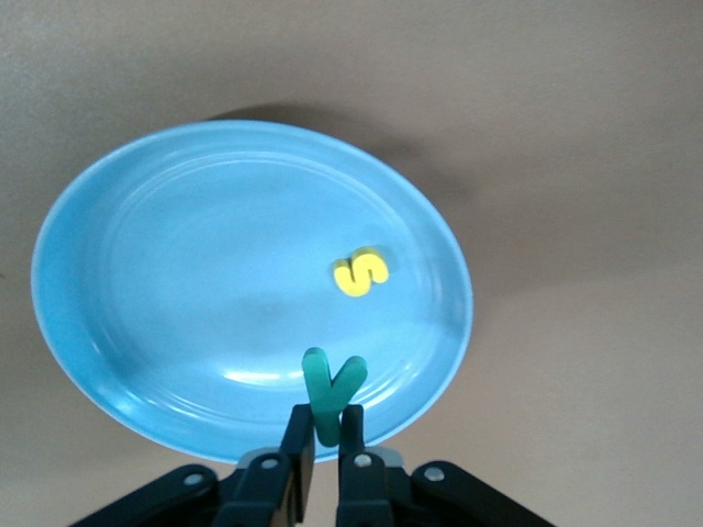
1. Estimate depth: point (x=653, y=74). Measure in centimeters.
17.2 centimeters
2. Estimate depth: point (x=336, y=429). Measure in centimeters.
15.1 centimeters
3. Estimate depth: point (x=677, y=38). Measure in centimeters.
16.5 centimeters
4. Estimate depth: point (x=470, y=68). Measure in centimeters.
16.8 centimeters
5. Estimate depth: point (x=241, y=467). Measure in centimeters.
12.7 centimeters
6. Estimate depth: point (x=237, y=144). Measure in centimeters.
16.5 centimeters
